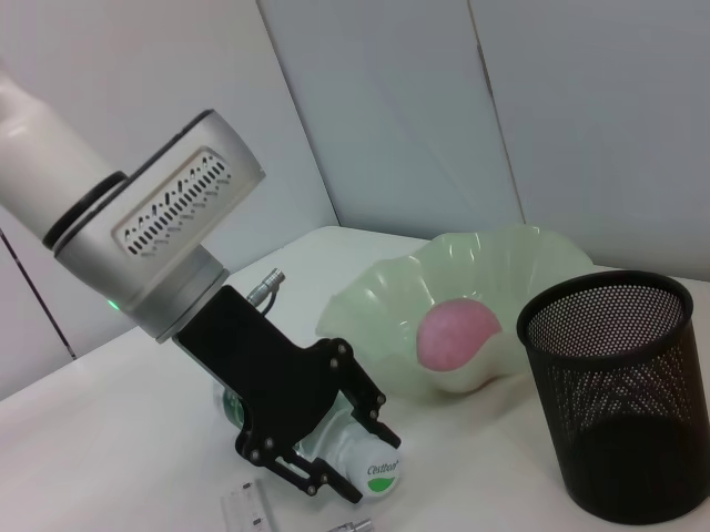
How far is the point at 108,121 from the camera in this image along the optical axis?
809mm

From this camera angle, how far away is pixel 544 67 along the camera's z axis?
55.3cm

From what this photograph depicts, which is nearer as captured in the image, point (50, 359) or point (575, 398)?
point (575, 398)

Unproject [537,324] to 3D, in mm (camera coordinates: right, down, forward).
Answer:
(94, 30, 363)

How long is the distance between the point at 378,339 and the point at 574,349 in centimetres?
21.9

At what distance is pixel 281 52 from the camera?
0.898 meters

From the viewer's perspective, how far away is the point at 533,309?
0.361m

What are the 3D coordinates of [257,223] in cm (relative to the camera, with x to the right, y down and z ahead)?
(-14.6, -6.3, 93.9)

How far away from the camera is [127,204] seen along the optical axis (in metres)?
0.319

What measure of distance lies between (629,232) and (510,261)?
99mm

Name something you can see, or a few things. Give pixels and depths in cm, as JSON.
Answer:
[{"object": "pale green fruit plate", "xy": [521, 261], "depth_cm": 58.0}, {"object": "peach", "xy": [455, 334], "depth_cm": 47.3}, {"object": "bottle", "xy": [361, 457], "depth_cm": 40.2}]

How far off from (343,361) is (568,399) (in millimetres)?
126

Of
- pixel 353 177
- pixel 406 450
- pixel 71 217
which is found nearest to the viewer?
pixel 71 217

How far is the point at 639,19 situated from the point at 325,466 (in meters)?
0.365

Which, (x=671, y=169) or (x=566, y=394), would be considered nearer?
(x=566, y=394)

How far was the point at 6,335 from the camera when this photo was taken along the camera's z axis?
79.5cm

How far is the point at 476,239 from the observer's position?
61.4cm

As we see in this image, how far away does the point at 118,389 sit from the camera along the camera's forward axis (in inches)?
27.63
